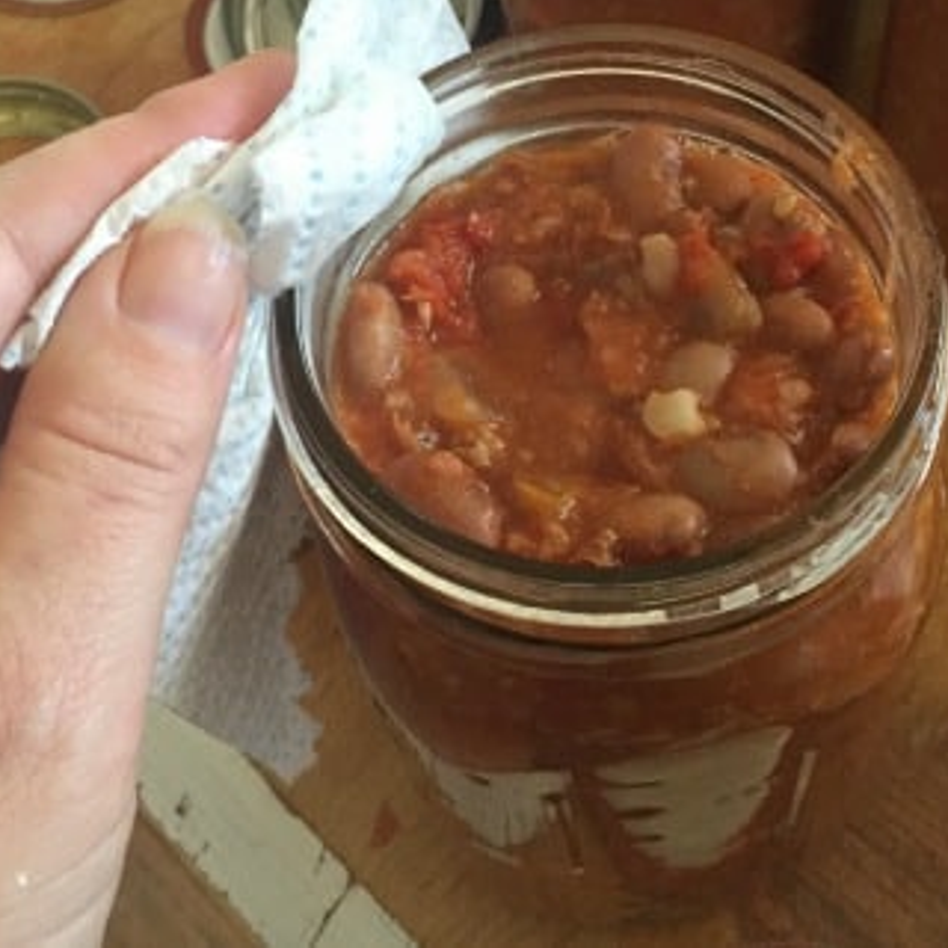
Please tell me the depth of the glass mason jar at pixel [656, 650] as seen from the camera. (Unit: inches) Number only. 14.1
What depth would a depth sensor at the camera report for the jar filled with red sauce at pixel [558, 383] in inches? Number only. 15.1
From the camera, how far is the surface at [608, 288] in inches? Number only. 15.4
Estimate the depth separation of the surface at [593, 167] relative to the white paper towel at pixel [285, 235]. (Unit: inches) Number only. 2.2
